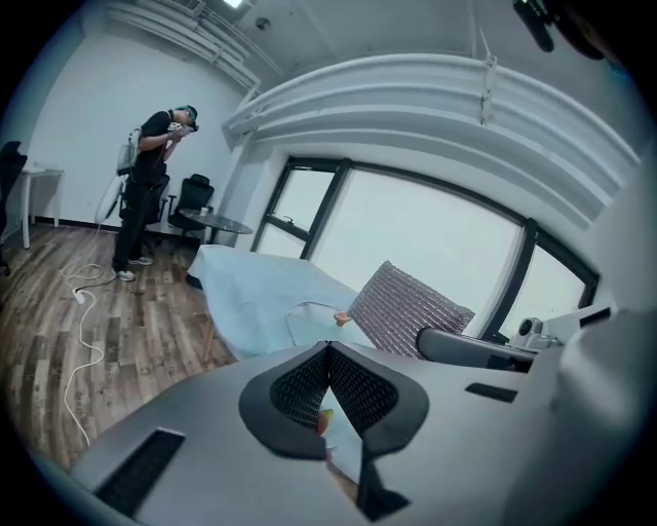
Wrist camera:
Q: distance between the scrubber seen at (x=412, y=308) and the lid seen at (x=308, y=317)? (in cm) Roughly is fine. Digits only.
37

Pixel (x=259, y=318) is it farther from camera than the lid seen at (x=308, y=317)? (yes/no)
No.

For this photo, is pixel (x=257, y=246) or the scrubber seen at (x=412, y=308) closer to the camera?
scrubber seen at (x=412, y=308)

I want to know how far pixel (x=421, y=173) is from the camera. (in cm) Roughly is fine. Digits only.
105

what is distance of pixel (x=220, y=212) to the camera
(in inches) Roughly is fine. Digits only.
83

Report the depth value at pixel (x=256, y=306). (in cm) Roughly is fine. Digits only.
40

